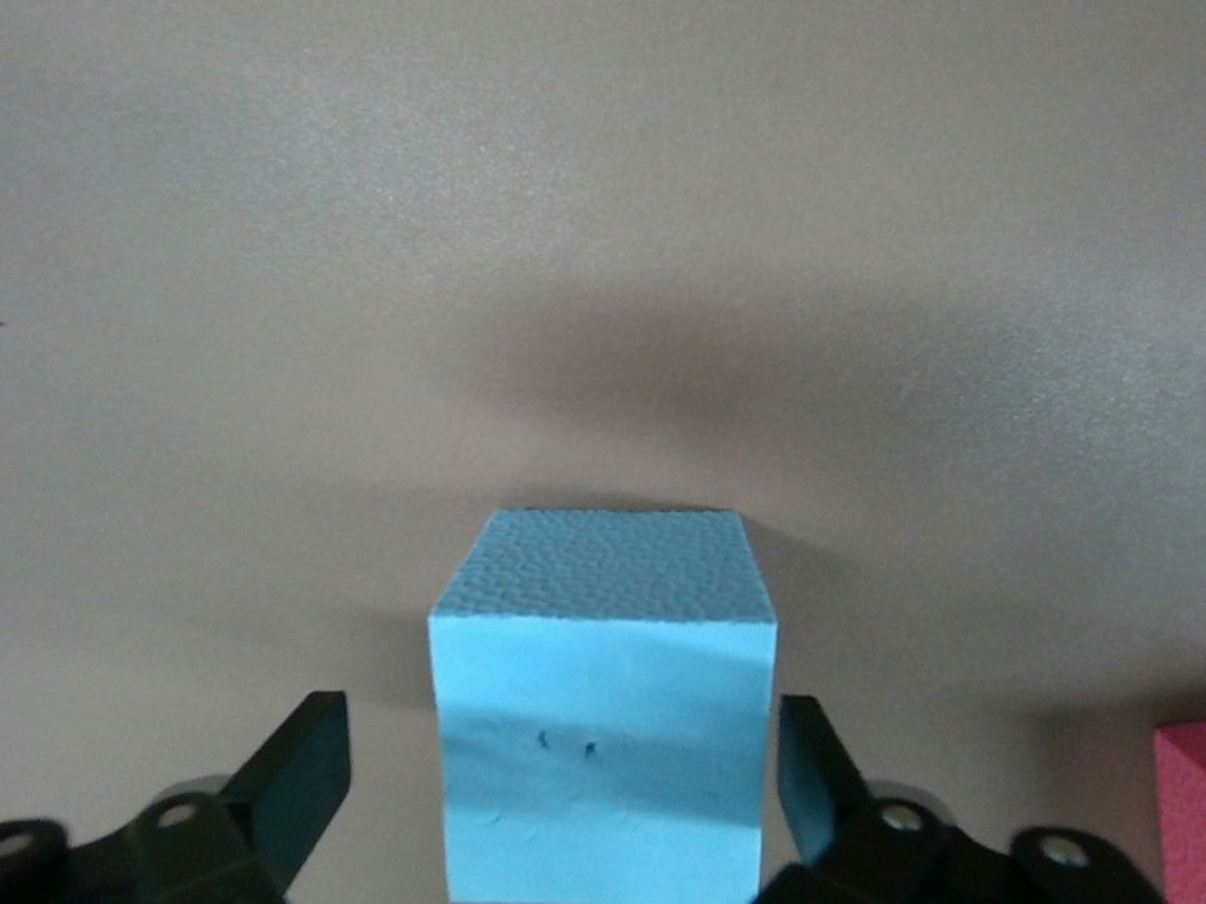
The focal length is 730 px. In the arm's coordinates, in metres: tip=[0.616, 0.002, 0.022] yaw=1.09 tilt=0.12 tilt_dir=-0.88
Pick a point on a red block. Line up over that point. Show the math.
Red block: at (1178, 742)
Where the gripper would land: (563, 736)
Offset right in the image ≈ 0.150 m
Offset up in the image ≈ -0.012 m
Image right, in the arm's axes = (cos(yaw), sin(yaw)) = (cos(1.09), sin(1.09)) = (0.462, 0.887)
Image up, in the arm's axes = (-sin(yaw), cos(yaw)) = (-0.887, 0.462)
Move = offset right · image right + offset up · image up = 0.150 · (0.462, 0.887) + (-0.012) · (-0.887, 0.462) = (0.080, 0.128) m
Target = tip + move = (0.616, 0.002) + (0.080, 0.128) = (0.696, 0.130) m
Length of the move = √(0.080² + 0.128²) = 0.151 m
Lined up to begin with (within 0.02 m)? 0.151 ≥ 0.02, so no
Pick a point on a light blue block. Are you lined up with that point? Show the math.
Light blue block: at (605, 639)
Where the gripper would land: (563, 736)
Offset right in the image ≈ 0.011 m
Offset up in the image ≈ 0.039 m
Image right, in the arm's axes = (cos(yaw), sin(yaw)) = (cos(1.09), sin(1.09)) = (0.462, 0.887)
Image up, in the arm's axes = (-sin(yaw), cos(yaw)) = (-0.887, 0.462)
Move = offset right · image right + offset up · image up = 0.011 · (0.462, 0.887) + 0.039 · (-0.887, 0.462) = (-0.030, 0.028) m
Target = tip + move = (0.616, 0.002) + (-0.030, 0.028) = (0.586, 0.030) m
Length of the move = √((-0.030)² + 0.028²) = 0.041 m
Lined up (within 0.02 m)? 0.041 ≥ 0.02, so no
